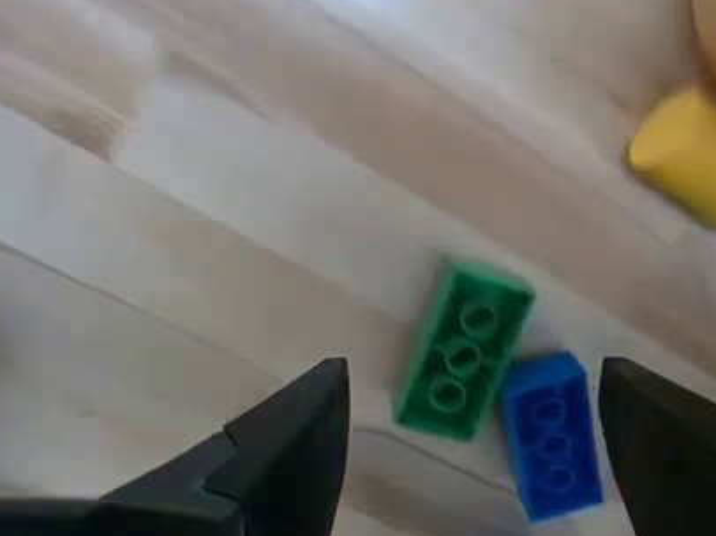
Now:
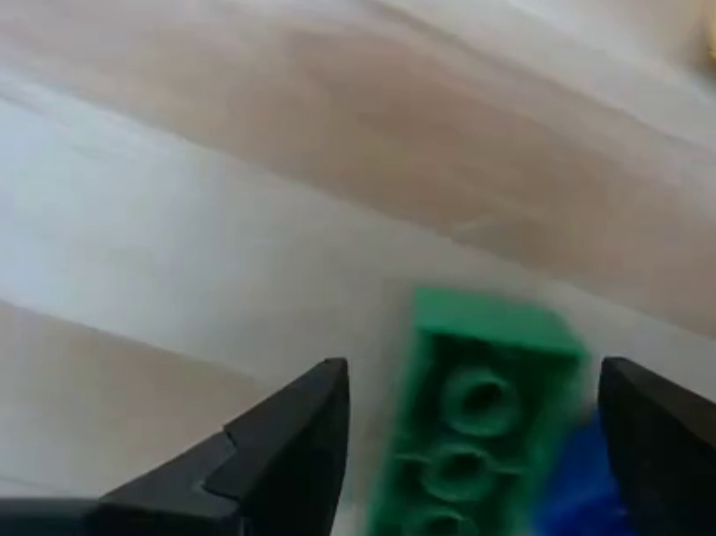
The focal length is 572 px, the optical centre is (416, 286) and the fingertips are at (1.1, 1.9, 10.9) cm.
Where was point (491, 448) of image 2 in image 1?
[481, 348]
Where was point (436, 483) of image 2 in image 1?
[450, 364]
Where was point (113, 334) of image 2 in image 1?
[253, 241]
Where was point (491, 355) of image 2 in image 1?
[489, 293]
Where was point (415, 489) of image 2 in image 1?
[437, 366]
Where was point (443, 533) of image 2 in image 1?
[450, 395]
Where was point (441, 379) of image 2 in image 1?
[460, 302]
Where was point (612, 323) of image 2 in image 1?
[553, 291]
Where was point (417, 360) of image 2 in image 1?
[449, 290]
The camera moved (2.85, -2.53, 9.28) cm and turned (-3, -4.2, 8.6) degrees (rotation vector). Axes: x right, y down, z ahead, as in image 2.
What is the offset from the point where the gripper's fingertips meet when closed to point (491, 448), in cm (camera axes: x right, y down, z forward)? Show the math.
Same point in image 1: (481, 348)
Lens distortion: small
Corrected for the turn = (481, 348) rotated by (3, 4.2, -8.6) degrees = (530, 305)
Parallax in y = 305 - 448 = -143 px
Pixels from centre = 305 - 286 = 19 px
Depth = (focal length * move down - pixels from centre * move ahead) / parallax = (572 * (-2.53) - 19 * 9.28) / (-143) = (-1447.16 - 176.32) / (-143) = -1623.48 / (-143) = 11.4 cm
Right of the camera = (x - centre x) * depth / focal length = (491 - 416) * 11.4 / 572 = 1.5 cm
Down from the camera = (y - centre y) * depth / focal length = (448 - 286) * 11.4 / 572 = 3.2 cm
From the fingertips = (right, down, depth) - fingertips = (1.5, 3.2, 11.4) - (1.1, 1.9, 10.9) = (0.4, 1.3, 0.5) cm
If I closed now, would that point be between the fingertips? maybe
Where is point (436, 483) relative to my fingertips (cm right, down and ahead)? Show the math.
Same point in image 1: (450, 364)
Lens distortion: small
Corrected for the turn = (450, 364) rotated by (3, 4.2, -8.6) degrees = (501, 325)
Parallax in y = 325 - 483 = -158 px
Pixels from centre = 325 - 286 = 39 px
Depth = (focal length * move down - pixels from centre * move ahead) / parallax = (572 * (-2.53) - 39 * 9.28) / (-158) = (-1447.16 - 361.92) / (-158) = -1809.08 / (-158) = 11.4 cm
Right of the camera = (x - centre x) * depth / focal length = (436 - 416) * 11.4 / 572 = 0.4 cm
Down from the camera = (y - centre y) * depth / focal length = (483 - 286) * 11.4 / 572 = 3.9 cm
From the fingertips = (right, down, depth) - fingertips = (0.4, 3.9, 11.4) - (1.1, 1.9, 10.9) = (-0.7, 2.0, 0.5) cm
If I closed now, would that point be between the fingertips? no
